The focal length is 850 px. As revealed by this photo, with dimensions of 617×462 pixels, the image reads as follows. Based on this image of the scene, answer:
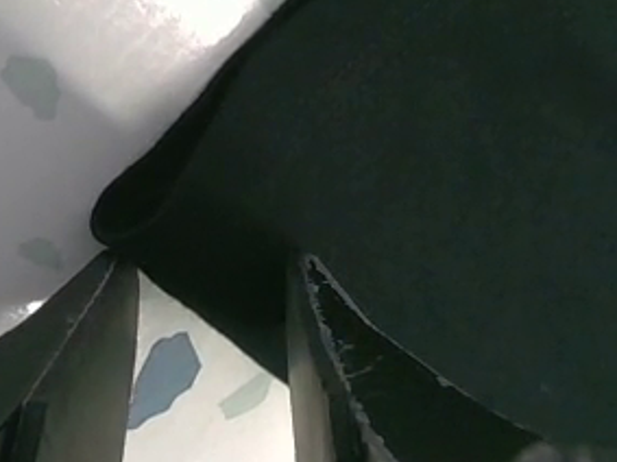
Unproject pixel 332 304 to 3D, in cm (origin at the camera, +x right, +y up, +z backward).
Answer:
(0.3, -0.9, -11.5)

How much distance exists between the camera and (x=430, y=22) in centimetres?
15.6

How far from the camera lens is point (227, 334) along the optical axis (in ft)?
0.544

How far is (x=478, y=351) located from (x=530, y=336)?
0.015m

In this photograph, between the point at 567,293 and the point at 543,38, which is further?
the point at 567,293

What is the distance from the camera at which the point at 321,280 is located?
0.416ft

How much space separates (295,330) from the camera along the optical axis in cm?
11.8

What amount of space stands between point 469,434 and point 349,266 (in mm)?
95

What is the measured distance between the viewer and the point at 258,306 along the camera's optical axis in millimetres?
165

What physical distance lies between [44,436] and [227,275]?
0.081m

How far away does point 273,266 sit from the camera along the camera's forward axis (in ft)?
0.534

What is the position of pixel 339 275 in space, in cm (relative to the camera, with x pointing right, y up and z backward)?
(0.6, -0.8, -17.0)

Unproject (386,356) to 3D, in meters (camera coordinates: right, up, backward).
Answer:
(0.009, -0.014, -0.099)

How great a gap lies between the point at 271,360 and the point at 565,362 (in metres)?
0.081

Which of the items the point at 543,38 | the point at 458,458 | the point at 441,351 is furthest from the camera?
the point at 441,351

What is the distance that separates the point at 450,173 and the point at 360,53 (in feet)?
0.111

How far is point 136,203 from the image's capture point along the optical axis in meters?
0.146

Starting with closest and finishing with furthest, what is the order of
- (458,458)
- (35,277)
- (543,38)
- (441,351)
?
(458,458) → (35,277) → (543,38) → (441,351)

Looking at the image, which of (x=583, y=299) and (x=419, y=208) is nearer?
(x=419, y=208)

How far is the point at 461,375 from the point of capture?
7.78 inches

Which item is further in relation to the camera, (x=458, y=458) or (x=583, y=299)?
(x=583, y=299)

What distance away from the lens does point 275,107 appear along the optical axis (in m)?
0.148

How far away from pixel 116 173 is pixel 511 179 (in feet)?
0.272
